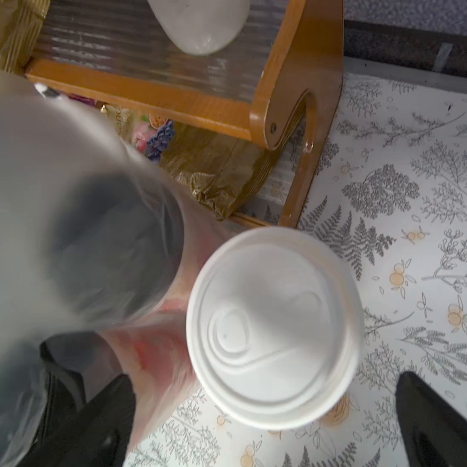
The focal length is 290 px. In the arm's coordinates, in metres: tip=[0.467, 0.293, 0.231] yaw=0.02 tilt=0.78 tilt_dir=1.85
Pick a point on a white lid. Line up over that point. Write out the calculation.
White lid: at (274, 327)
Going straight down, the gripper lands at: (282, 371)
Offset right in the image ≈ -0.004 m
Offset up in the image ≈ 0.017 m
Image right, in the arm's axes = (cos(yaw), sin(yaw)) = (cos(0.02), sin(0.02)) = (1.000, 0.020)
Image up, in the arm's axes = (-sin(yaw), cos(yaw)) = (-0.020, 1.000)
Move = offset right * image right + offset up * image up = -0.004 * (1.000, 0.020) + 0.017 * (-0.020, 1.000) = (-0.004, 0.017) m
Target = tip + move = (0.467, 0.293) + (-0.004, 0.017) = (0.463, 0.310) m
Distance to move = sqrt((-0.004)^2 + 0.017^2) = 0.017 m
Lined up already (within 0.02 m)? 0.017 < 0.02, so yes
